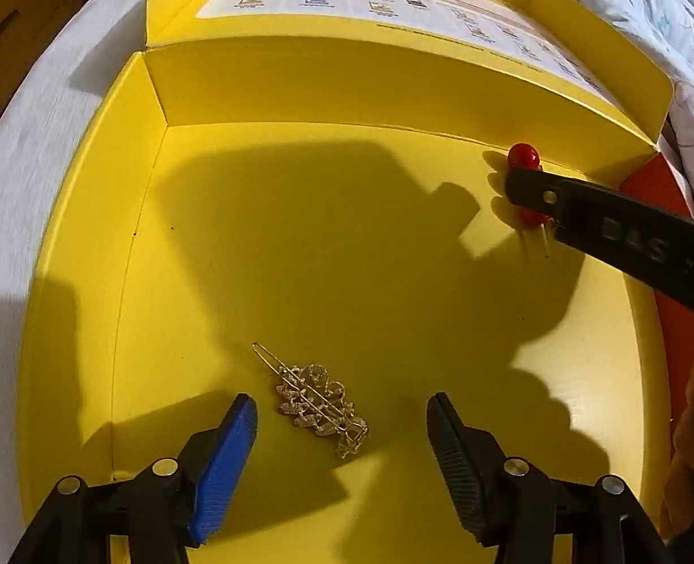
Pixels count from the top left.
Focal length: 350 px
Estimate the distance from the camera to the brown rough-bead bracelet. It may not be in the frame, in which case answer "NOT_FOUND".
NOT_FOUND
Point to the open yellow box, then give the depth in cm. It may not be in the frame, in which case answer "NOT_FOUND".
(177, 237), 14.2 cm
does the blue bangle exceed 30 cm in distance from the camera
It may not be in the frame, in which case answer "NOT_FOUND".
NOT_FOUND
